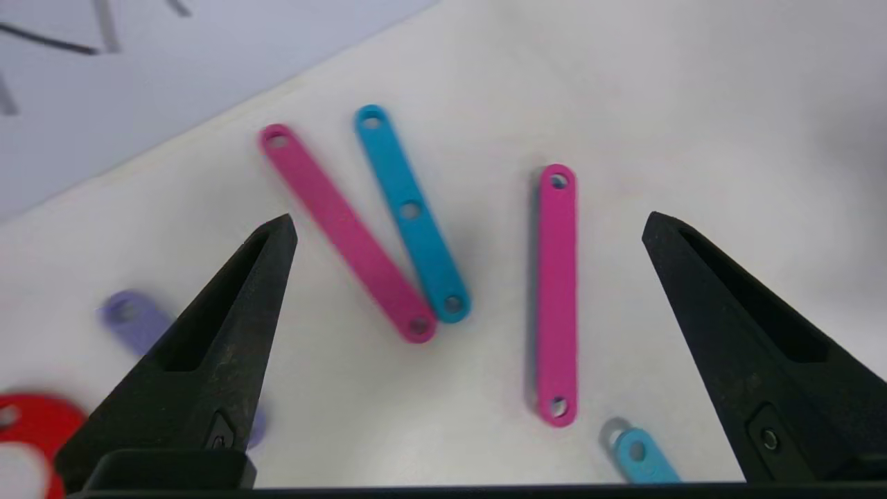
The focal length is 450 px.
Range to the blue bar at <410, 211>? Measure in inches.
Somewhere near 9.0 in.

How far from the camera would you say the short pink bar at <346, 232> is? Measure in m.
Roughly 0.214 m from the viewpoint.

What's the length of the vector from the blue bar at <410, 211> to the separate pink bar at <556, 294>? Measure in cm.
About 8.5 cm.

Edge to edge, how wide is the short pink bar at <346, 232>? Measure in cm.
About 1.8 cm, judging by the image.

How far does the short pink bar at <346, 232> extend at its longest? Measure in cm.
13.1 cm or so.

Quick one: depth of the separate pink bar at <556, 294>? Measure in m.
It's roughly 0.223 m from the lens.

